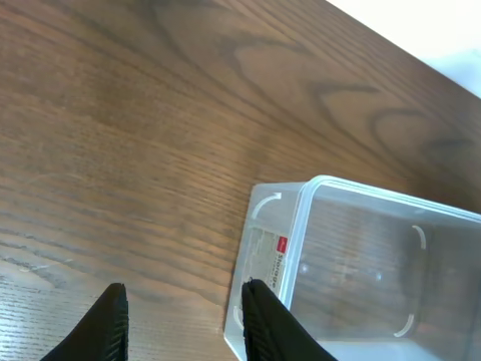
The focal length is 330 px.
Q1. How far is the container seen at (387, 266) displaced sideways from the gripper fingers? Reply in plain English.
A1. For the fingers to line up with the container seen at (387, 266), the hand should shift 23.6 centimetres right.

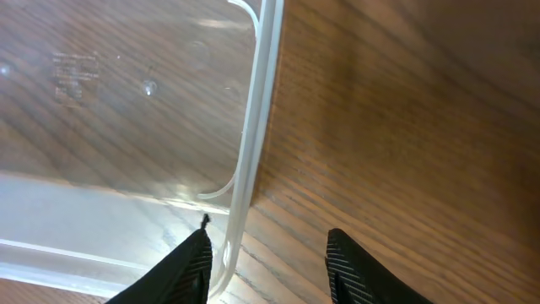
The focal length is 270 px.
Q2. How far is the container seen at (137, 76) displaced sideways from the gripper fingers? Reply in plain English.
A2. For the fingers to line up with the container seen at (137, 76), the hand should shift 9.9 centimetres left.

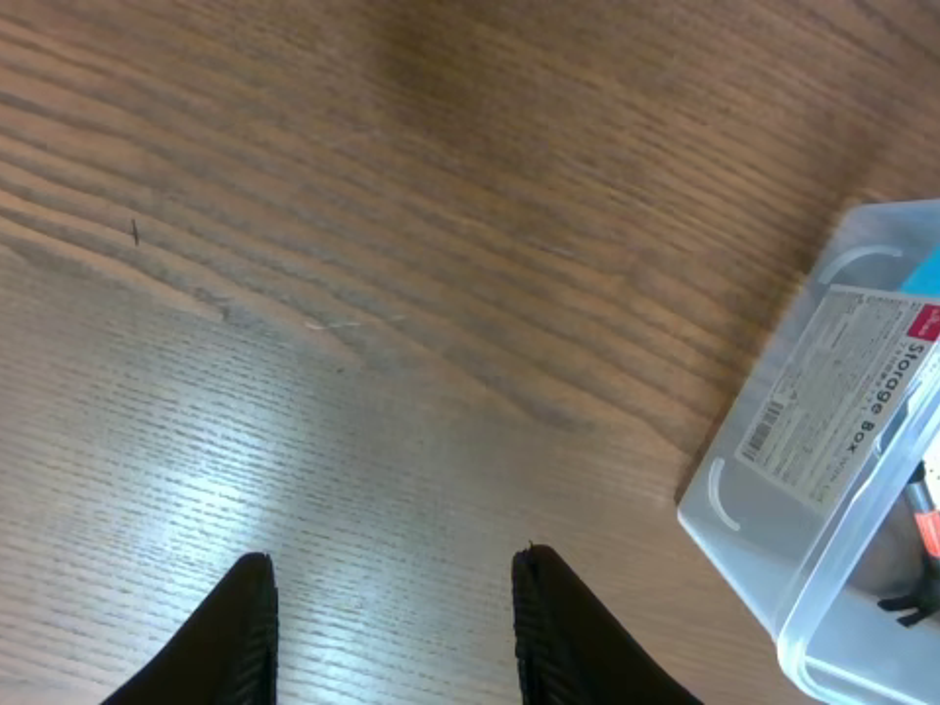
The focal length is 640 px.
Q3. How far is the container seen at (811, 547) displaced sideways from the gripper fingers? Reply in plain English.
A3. For the fingers to line up with the container seen at (811, 547), the hand should shift 12.7 centimetres right.

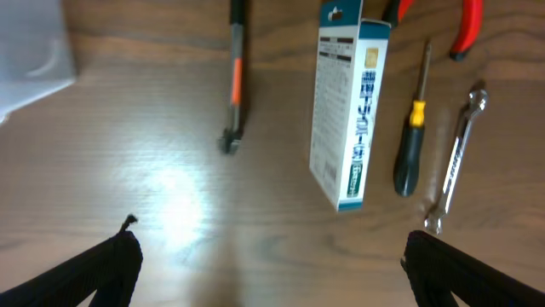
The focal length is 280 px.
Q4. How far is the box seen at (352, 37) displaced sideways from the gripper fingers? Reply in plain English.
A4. For the fingers to line up with the box seen at (352, 37), the hand should shift 5.1 centimetres right.

